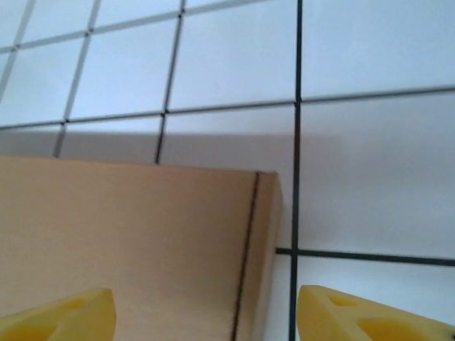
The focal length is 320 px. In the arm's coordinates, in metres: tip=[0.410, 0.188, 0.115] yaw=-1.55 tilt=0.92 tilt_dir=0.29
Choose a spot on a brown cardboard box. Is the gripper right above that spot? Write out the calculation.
Brown cardboard box: at (37, 230)
Going straight down, the gripper lands at: (245, 310)
Offset right in the image ≈ -0.122 m
Offset up in the image ≈ 0.047 m
Image right, in the arm's axes = (cos(yaw), sin(yaw)) = (cos(-1.55), sin(-1.55)) = (0.021, -1.000)
Image up, in the arm's axes = (-sin(yaw), cos(yaw)) = (1.000, 0.021)
Move = offset right × image right + offset up × image up = -0.122 × (0.021, -1.000) + 0.047 × (1.000, 0.021) = (0.044, 0.123) m
Target = tip + move = (0.410, 0.188) + (0.044, 0.123) = (0.454, 0.311) m
Distance to move = √(0.044² + 0.123²) = 0.131 m
Lined up (within 0.02 m)? 0.131 ≥ 0.02, so no
